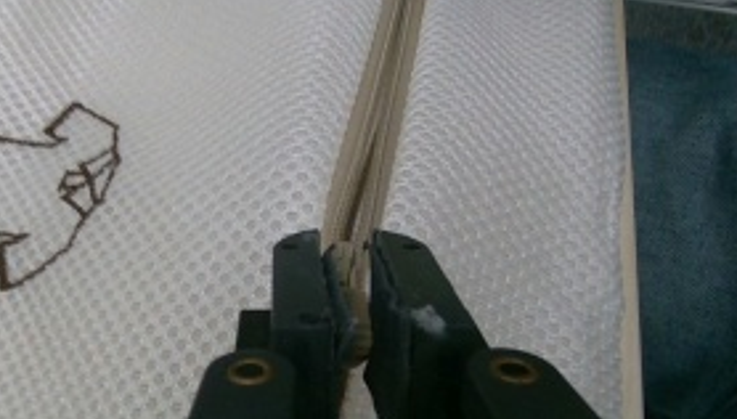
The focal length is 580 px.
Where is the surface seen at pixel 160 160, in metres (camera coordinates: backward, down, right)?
(-0.161, -0.014, -0.060)

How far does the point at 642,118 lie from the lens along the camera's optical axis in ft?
0.85

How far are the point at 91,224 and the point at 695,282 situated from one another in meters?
0.23

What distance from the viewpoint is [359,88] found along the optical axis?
17.8 centimetres

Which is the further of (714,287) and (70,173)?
(714,287)

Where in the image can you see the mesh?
[136, 51]

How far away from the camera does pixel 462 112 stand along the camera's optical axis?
171mm

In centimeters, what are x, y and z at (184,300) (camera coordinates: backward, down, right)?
(-14.0, 2.3, -4.7)

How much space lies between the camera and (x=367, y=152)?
165mm

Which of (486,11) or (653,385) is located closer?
(486,11)

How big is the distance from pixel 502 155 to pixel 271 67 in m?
0.08

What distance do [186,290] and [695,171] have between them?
0.685ft

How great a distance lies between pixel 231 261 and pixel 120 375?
0.04 meters

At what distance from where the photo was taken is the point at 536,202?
15.9cm

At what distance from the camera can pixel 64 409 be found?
0.12 meters

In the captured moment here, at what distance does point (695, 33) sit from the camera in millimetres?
1147

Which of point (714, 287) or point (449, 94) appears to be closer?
point (449, 94)

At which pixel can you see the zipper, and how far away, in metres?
(388, 91), 0.177 metres

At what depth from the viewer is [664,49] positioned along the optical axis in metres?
0.28
